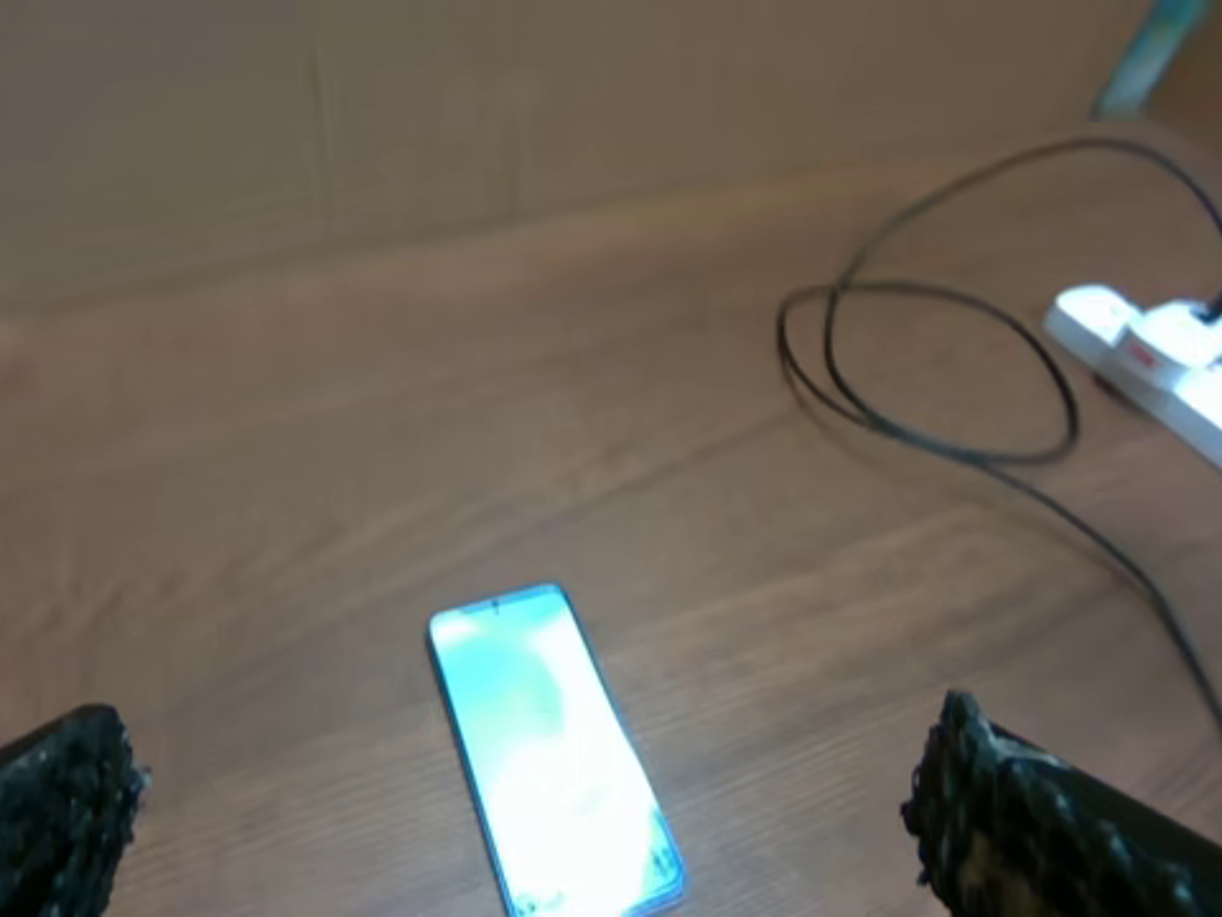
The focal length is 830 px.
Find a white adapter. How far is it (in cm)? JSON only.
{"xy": [1154, 352], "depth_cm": 54.2}
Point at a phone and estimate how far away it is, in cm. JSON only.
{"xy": [576, 829], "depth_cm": 35.9}
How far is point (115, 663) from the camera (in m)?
0.402
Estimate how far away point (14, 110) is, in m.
0.484
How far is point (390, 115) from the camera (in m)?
0.580
